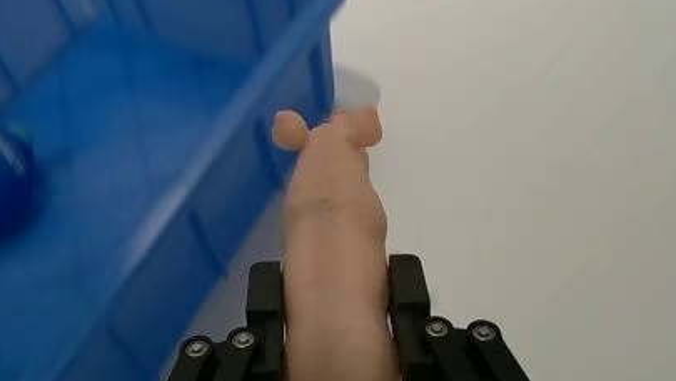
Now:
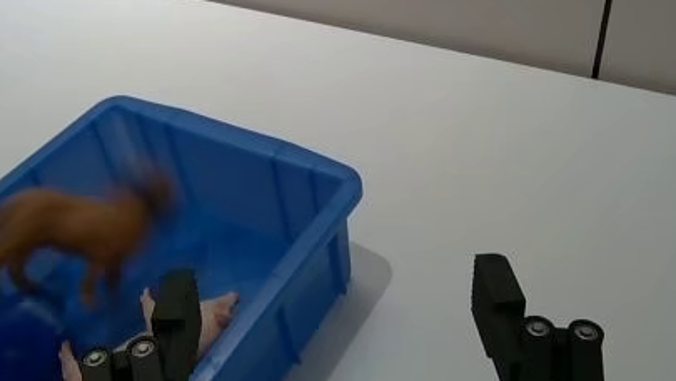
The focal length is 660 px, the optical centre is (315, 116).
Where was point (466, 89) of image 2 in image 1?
out of view
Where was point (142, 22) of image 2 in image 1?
out of view
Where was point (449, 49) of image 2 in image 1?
out of view
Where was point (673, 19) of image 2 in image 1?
out of view
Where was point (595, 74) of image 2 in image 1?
out of view
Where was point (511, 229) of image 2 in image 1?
[505, 41]
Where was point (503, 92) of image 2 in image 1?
out of view
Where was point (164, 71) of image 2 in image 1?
out of view
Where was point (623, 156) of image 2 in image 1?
out of view
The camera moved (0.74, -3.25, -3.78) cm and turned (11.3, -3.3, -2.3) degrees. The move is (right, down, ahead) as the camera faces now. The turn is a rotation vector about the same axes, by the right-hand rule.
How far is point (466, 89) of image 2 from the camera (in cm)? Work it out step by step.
Same point in image 1: out of view, so can't triangulate
Estimated depth ≈ 48.8 cm
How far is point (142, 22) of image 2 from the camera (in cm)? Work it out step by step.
Same point in image 1: out of view, so can't triangulate
Estimated depth ≈ 62.7 cm
